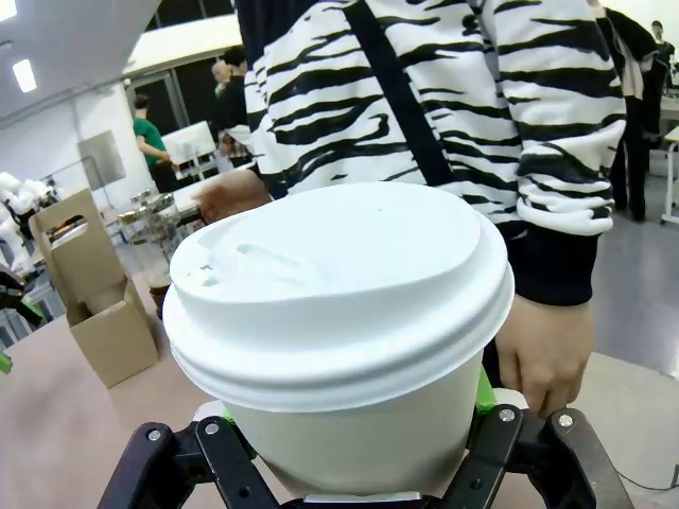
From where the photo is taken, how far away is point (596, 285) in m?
1.661

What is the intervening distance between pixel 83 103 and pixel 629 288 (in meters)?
6.902

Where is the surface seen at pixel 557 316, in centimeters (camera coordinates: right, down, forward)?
(15.6, 3.8, 24.6)

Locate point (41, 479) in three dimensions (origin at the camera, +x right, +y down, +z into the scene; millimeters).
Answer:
(-307, 223, 264)

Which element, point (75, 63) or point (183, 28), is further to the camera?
point (183, 28)

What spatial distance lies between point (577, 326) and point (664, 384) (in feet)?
4.254

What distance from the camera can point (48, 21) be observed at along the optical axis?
2090 millimetres

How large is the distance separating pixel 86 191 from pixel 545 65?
0.500m

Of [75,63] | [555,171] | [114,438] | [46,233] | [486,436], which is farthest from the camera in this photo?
[75,63]

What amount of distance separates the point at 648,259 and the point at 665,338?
743 mm

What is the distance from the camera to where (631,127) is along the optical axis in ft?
6.317

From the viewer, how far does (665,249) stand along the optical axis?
1.704 m

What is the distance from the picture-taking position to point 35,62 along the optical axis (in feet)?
8.898

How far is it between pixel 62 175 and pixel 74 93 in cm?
132.2

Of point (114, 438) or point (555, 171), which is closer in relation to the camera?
point (555, 171)

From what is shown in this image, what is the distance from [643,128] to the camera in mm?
1883

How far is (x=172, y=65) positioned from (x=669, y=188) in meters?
6.735

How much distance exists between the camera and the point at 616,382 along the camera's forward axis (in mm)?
1091

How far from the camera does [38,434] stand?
1.097 feet

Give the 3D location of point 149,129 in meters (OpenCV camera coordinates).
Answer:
(-2.051, -1.433, 3.649)

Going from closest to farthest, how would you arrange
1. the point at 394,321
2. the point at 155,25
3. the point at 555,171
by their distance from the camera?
the point at 394,321, the point at 555,171, the point at 155,25

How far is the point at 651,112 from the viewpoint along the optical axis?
1.816 metres
